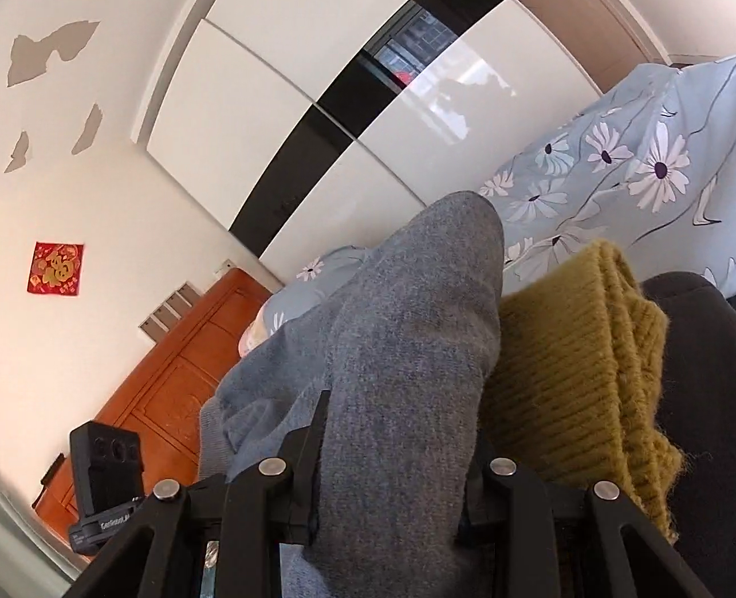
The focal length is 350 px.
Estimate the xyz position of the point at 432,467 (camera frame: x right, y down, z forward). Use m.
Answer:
(0.015, 0.040, 0.075)

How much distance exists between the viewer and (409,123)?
1486mm

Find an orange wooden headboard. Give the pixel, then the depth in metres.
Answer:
(173, 386), 1.391 metres

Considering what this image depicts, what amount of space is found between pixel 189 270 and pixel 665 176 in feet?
7.095

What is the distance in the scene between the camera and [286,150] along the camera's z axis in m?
1.748

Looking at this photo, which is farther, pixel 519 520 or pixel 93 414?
pixel 93 414

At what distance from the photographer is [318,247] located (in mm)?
2052

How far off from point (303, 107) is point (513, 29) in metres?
1.079

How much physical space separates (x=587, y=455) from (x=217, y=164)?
2278 millimetres

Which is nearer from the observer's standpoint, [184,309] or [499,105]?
[499,105]

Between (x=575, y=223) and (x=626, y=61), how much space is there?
8.921ft

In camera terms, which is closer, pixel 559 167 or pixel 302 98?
pixel 559 167

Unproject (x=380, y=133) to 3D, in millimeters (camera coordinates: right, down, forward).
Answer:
(52, -795, 1555)

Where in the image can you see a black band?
[327,106]

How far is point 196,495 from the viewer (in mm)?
70

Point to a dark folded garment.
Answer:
[728,404]

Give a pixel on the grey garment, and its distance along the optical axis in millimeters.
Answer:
(413,329), 92 millimeters

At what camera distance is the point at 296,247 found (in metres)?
2.105

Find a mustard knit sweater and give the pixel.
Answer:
(568, 364)

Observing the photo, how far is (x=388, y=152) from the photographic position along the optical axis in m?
1.600

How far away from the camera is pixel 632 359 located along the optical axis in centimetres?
9.1

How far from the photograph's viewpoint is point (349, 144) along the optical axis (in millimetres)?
1633
